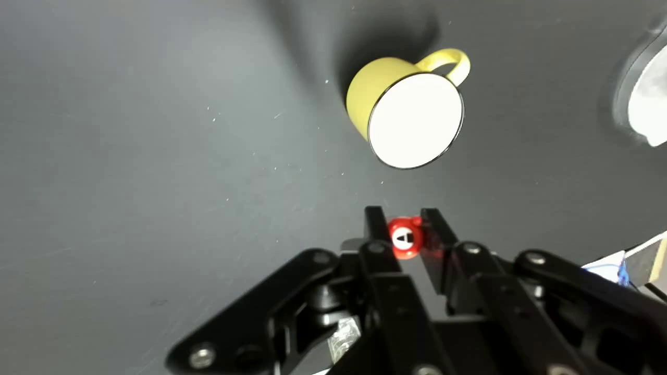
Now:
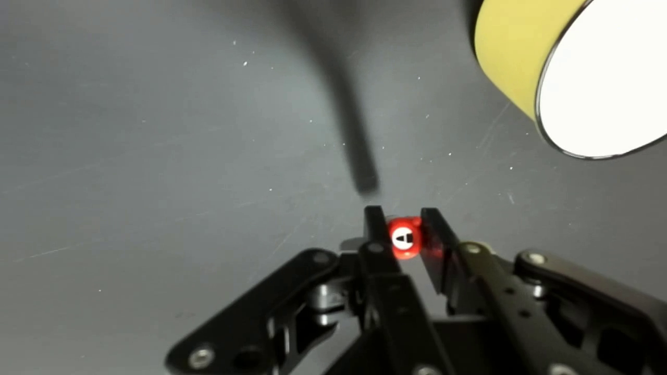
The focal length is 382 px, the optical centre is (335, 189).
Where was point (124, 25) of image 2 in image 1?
[143, 98]
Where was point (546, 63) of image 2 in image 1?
[370, 121]
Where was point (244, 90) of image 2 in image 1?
[213, 135]
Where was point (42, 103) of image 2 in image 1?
[82, 144]
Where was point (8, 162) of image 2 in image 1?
[48, 183]
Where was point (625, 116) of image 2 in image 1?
[415, 145]
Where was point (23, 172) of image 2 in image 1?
[57, 190]
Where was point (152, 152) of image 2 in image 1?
[149, 175]
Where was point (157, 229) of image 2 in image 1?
[145, 231]
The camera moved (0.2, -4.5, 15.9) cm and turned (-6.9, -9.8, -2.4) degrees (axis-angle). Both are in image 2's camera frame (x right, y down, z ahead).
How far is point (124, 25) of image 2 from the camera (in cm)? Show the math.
Same point in image 1: (143, 98)
Lens distortion: small
With the camera's turn undone = (143, 98) rotated by (6.9, 9.8, 2.4) degrees = (218, 49)
Shift in x = 218 - 124 = 94 px
Pixels from centre = 218 - 335 = -117 px
Depth = (focal length × move right - pixels from centre × move ahead) / shift = (382 × 0.2 - (-117) × 15.9) / 94 = (76.4 - (-1860.3)) / 94 = 1936.7 / 94 = 20.6 cm
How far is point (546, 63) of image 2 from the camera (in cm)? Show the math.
Same point in image 1: (370, 121)
Lens distortion: small
With the camera's turn undone = (370, 121) rotated by (6.9, 9.8, 2.4) degrees = (444, 72)
Shift in x = 444 - 546 = -102 px
Pixels from centre = 444 - 335 = 109 px
Depth = (focal length × move right - pixels from centre × move ahead) / shift = (382 × 0.2 - 109 × 15.9) / (-102) = (76.4 - 1733.1) / (-102) = -1656.7 / (-102) = 16.2 cm
